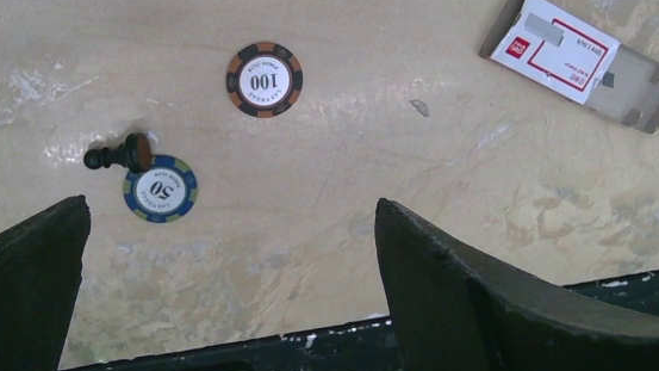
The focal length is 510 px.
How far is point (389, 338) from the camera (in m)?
0.335
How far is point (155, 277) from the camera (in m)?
0.299
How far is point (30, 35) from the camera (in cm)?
24.5
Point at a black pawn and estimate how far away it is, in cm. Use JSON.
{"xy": [118, 154], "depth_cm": 26.0}
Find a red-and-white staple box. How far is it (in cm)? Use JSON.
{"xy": [580, 62], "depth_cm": 27.7}
